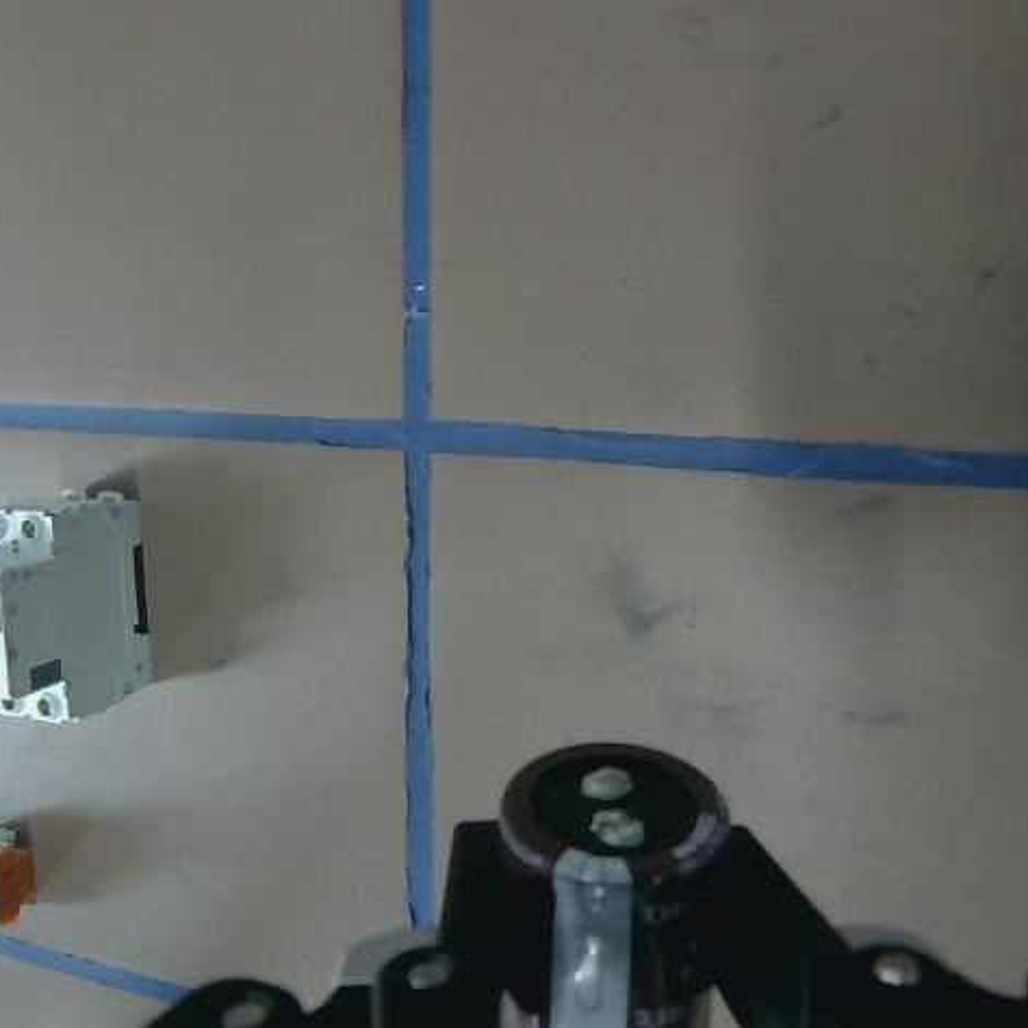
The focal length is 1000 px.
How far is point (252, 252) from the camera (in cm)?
34.9
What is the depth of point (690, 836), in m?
0.138
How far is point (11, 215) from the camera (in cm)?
38.4
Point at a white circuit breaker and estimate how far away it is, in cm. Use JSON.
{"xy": [37, 617], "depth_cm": 34.2}
